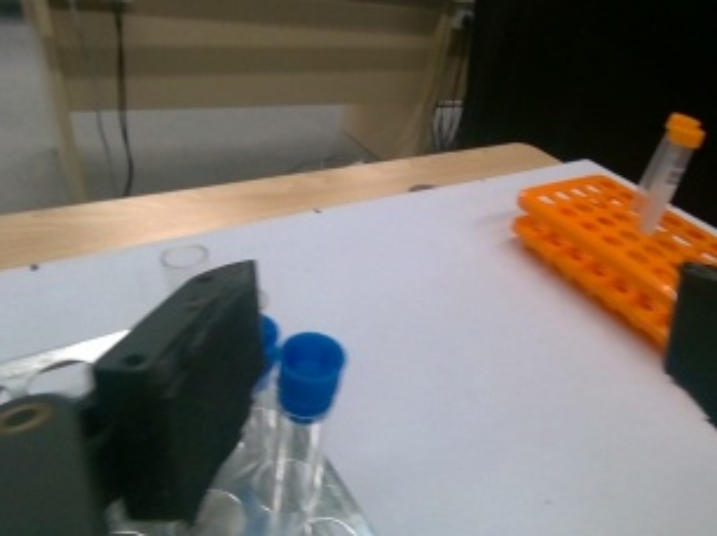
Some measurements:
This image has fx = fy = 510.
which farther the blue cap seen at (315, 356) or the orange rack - the orange rack
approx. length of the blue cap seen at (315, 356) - 22 millimeters
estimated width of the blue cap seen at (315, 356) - 13 millimeters
